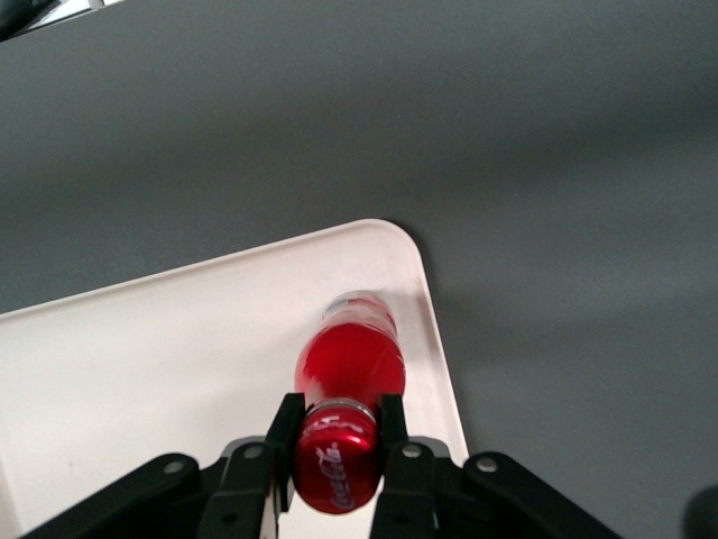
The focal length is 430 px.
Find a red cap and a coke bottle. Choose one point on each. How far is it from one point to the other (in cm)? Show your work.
Red cap: pixel (338, 471), depth ~ 12.3 cm
Coke bottle: pixel (350, 364), depth ~ 16.8 cm
Offset across the image ~ 2.1 cm
Depth offset = 16.8 - 12.3 = 4.5 cm
Distance = sqrt(offset across the image**2 + depth offset**2) = sqrt(2.1**2 + 4.5**2) = 5.0 cm
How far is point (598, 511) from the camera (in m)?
0.301
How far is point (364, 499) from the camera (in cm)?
12.7
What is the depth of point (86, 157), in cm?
31.6
